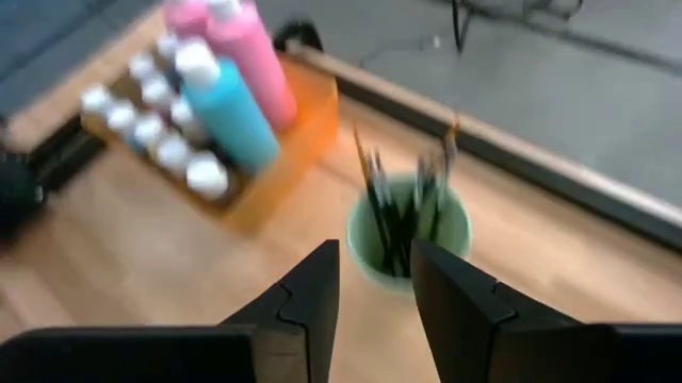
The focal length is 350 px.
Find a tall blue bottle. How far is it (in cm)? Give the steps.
Position in the image: (216, 94)
Edge pixels: (200, 121), (248, 91)
Size in pixels = sqrt((248 - 200)**2 + (121 - 91)**2) = 57 px
Real size ~ 4.7 cm
Distance = focal length * real size / size in pixels = 350 * 4.7 / 57 = 28.9 cm
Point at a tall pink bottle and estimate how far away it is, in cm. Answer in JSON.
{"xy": [238, 37], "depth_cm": 30.6}
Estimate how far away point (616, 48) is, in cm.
145.6
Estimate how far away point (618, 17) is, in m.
1.532
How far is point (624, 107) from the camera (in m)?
1.326
